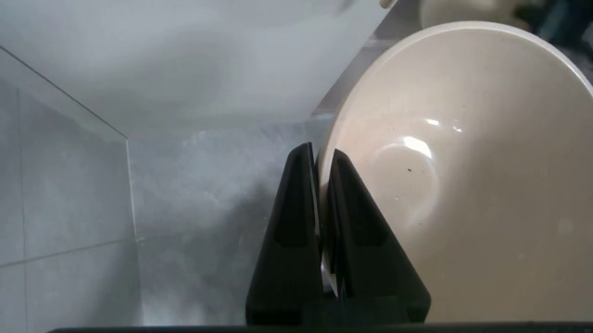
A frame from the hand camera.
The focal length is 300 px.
What distance separates the bowl near column 464, row 185 from the camera (cm)? Digits only.
17.5
Which is nearer to us in this shot, pixel column 318, row 114 or pixel column 233, row 111?
pixel column 233, row 111
Is pixel column 9, row 260 at a shallower depth than pixel column 173, row 104? Yes or no?
yes
Estimate the distance from the camera to pixel column 189, row 54. Use cm. Digits only.
33.5
From the camera, how far is pixel column 161, row 21 (cm)? Digits only.
27.5
Pixel column 229, row 303 closer than 120 cm to the lens? Yes or no?
yes
